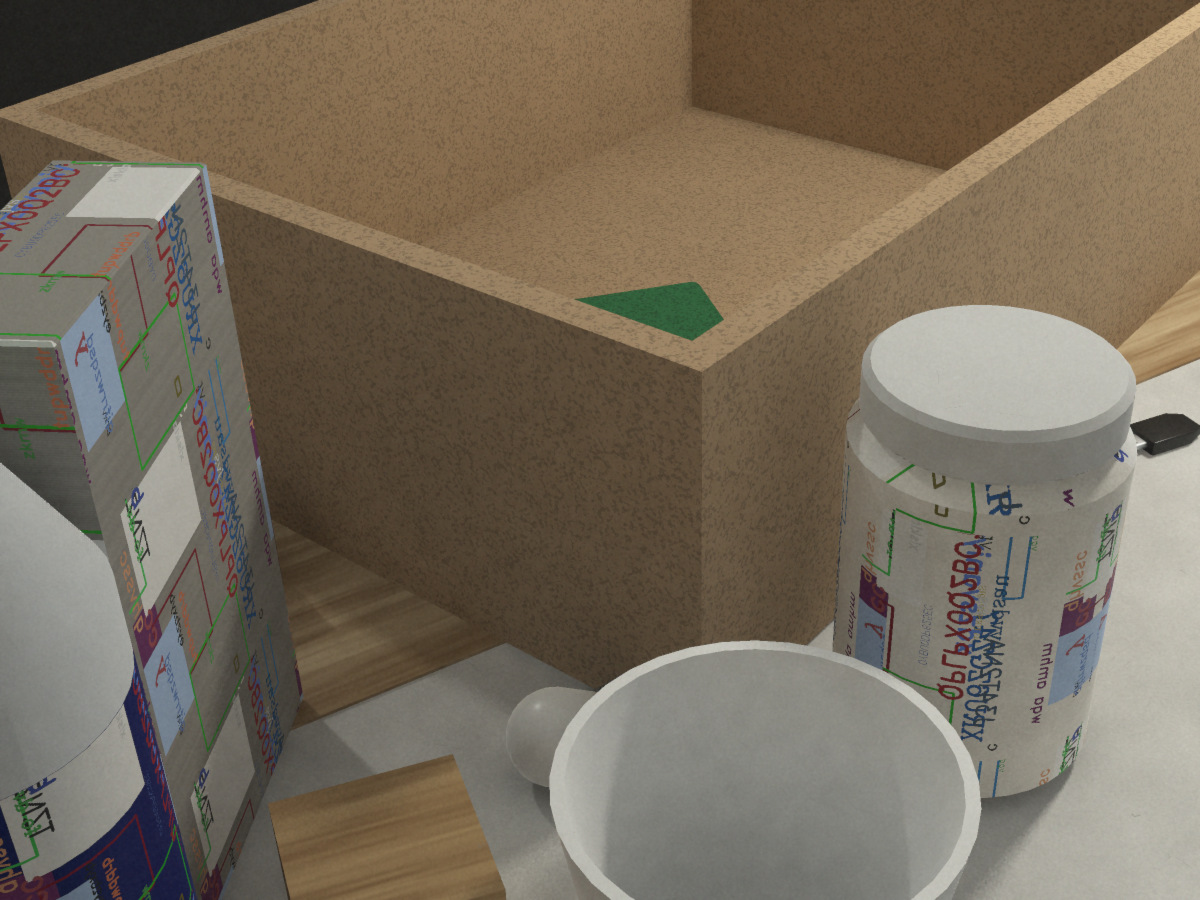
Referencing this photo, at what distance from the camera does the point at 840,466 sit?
0.45 metres

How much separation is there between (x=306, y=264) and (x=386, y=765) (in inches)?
5.72

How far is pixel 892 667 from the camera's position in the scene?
1.296 feet

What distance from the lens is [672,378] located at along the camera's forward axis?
37.6 cm

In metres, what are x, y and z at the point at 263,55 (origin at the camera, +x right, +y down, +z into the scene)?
(-0.130, -0.152, 0.601)

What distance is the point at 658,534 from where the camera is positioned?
40.5 cm

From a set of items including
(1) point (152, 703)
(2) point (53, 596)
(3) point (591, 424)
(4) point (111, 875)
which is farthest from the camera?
(3) point (591, 424)

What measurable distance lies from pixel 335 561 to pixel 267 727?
96mm

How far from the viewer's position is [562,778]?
318mm

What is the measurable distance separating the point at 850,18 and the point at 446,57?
204 millimetres

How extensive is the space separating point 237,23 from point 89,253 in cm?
72.1

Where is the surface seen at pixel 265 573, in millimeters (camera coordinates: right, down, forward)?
(-90, 33, 417)

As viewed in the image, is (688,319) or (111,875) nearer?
(111,875)

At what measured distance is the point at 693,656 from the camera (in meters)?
0.35

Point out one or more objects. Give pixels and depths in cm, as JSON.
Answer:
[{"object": "jar", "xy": [987, 526], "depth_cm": 36.0}]

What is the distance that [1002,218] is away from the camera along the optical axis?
1.572ft

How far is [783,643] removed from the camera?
1.153ft

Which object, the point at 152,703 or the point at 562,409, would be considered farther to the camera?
the point at 562,409
